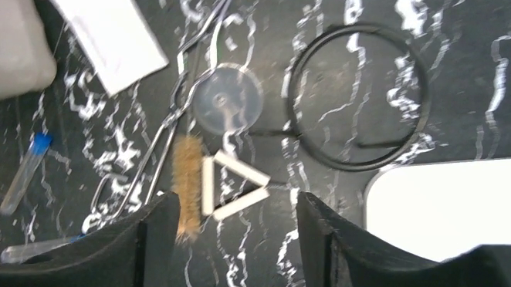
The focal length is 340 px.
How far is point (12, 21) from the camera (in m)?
0.211
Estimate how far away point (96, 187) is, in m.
0.315
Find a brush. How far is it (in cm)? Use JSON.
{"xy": [188, 154], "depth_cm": 29.6}
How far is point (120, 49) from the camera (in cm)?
29.0
